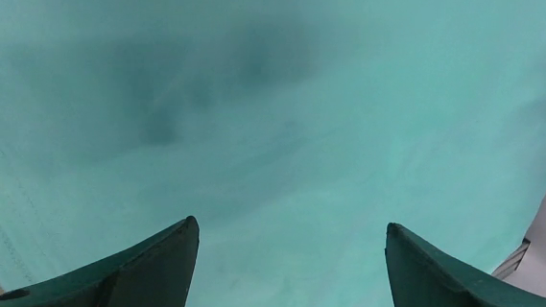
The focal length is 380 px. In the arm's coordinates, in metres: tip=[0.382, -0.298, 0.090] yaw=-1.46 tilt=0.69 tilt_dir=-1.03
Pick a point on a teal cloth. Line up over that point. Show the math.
Teal cloth: pixel (301, 101)
Going straight down, the gripper lands at: (207, 149)
Offset right in the image ≈ 0.060 m
Offset up in the image ≈ 0.013 m
Image right, in the arm's axes = (cos(yaw), sin(yaw)) = (cos(-1.46), sin(-1.46)) = (0.111, -0.994)
Image up, in the arm's axes = (-sin(yaw), cos(yaw)) = (0.994, 0.111)
Move = offset right × image right + offset up × image up = 0.060 × (0.111, -0.994) + 0.013 × (0.994, 0.111) = (0.020, -0.058) m
New position = tip + move = (0.382, -0.298) + (0.020, -0.058) = (0.402, -0.356) m
Distance to move = √(0.020² + (-0.058)²) = 0.061 m
Lined up before moving (within 0.02 m)? 0.061 ≥ 0.02, so no
